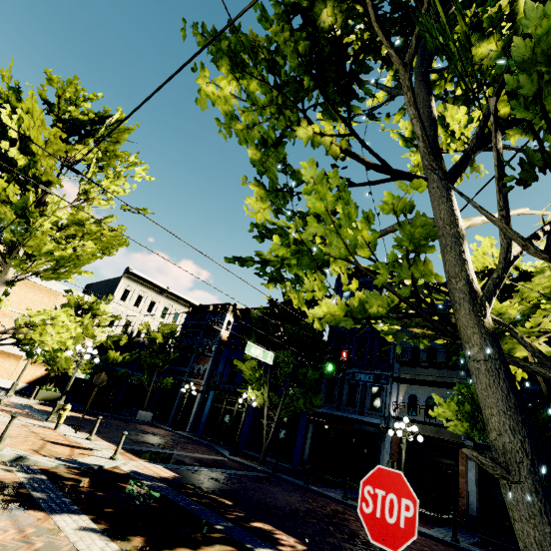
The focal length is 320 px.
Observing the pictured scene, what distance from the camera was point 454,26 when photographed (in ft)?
14.8

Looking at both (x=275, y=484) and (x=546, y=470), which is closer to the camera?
(x=546, y=470)

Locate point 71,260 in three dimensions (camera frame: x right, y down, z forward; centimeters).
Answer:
(-613, -48, 1000)

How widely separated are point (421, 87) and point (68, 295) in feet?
89.2

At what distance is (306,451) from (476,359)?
21.3 m

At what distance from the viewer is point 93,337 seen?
24934 millimetres

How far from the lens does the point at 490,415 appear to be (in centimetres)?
174

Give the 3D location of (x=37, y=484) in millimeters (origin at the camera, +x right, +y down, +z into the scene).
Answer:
(-5089, 4486, 7260)

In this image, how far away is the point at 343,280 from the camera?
9.23 feet

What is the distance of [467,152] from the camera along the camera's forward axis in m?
2.54

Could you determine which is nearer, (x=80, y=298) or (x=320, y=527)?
(x=320, y=527)

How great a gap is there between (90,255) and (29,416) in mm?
10254

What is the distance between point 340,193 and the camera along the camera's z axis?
2.59 meters

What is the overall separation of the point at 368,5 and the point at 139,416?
30430mm

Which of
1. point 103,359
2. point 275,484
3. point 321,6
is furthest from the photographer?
point 103,359

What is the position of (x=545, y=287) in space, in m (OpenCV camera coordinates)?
(2.63, 0.12, 2.97)

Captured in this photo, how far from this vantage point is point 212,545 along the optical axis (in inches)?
245

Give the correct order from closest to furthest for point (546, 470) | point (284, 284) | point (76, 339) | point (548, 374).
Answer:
1. point (546, 470)
2. point (548, 374)
3. point (284, 284)
4. point (76, 339)

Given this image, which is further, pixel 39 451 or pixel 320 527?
pixel 39 451

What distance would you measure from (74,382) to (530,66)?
19413mm

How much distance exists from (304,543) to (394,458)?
447 inches

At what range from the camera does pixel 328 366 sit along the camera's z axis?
11.1m

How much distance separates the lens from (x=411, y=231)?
208 cm
